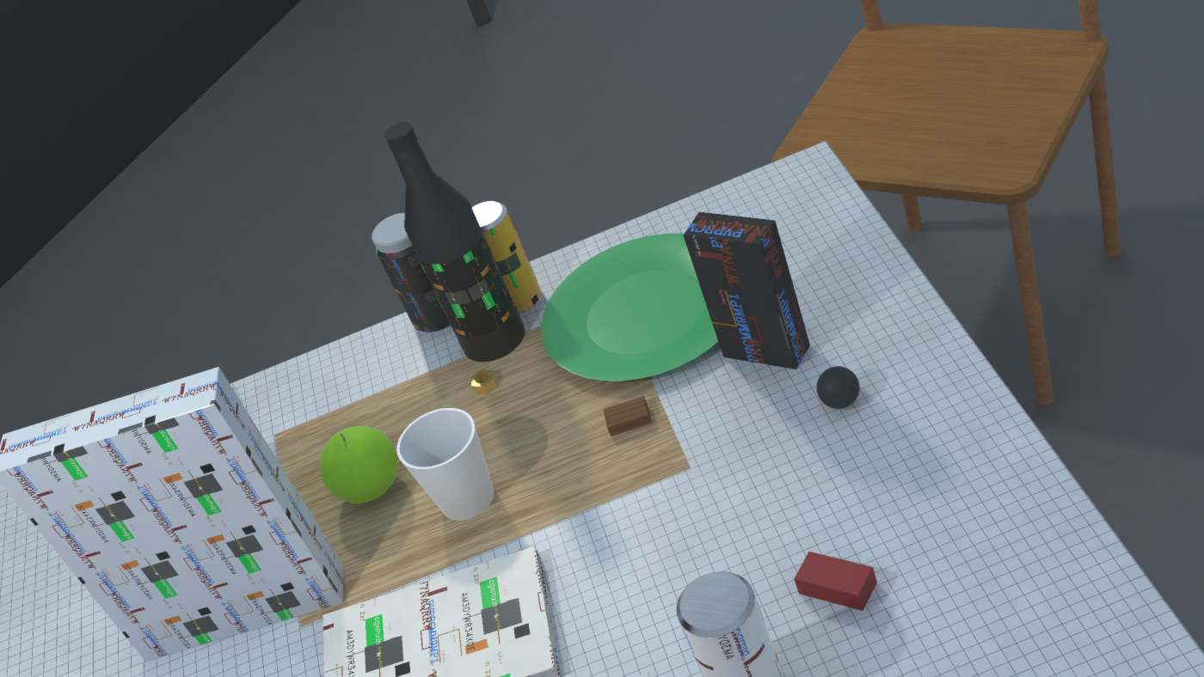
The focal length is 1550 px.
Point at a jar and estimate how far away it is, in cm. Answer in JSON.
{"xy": [408, 275], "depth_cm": 177.2}
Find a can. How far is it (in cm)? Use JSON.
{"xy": [727, 628], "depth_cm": 124.5}
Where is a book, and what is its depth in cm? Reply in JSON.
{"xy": [451, 626], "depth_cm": 146.8}
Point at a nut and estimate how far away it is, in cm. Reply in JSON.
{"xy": [483, 381], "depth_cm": 174.3}
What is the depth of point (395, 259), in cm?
175.6
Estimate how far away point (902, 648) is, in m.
1.328
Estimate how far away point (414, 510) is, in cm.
162.4
